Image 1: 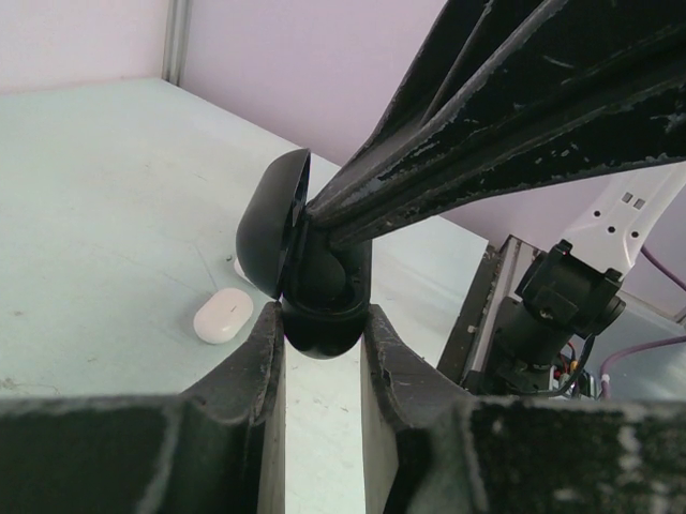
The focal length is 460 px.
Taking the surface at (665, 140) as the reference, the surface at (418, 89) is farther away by 4.0 centimeters.
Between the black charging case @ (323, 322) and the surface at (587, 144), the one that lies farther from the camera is the black charging case @ (323, 322).
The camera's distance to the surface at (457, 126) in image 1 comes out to 8.9 centimeters.
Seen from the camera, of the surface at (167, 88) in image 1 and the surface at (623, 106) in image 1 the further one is the surface at (167, 88) in image 1.
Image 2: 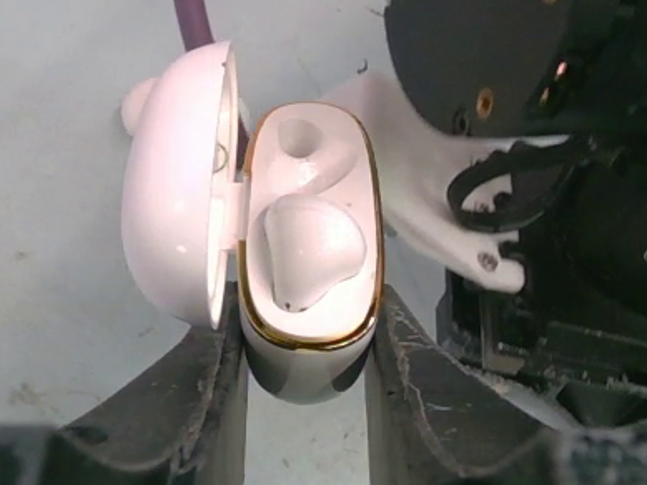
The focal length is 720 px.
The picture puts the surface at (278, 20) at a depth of 42.2 centimeters.
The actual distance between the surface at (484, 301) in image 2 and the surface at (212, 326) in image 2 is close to 10.3 centimeters.
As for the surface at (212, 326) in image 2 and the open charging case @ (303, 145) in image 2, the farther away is the open charging case @ (303, 145) in image 2.
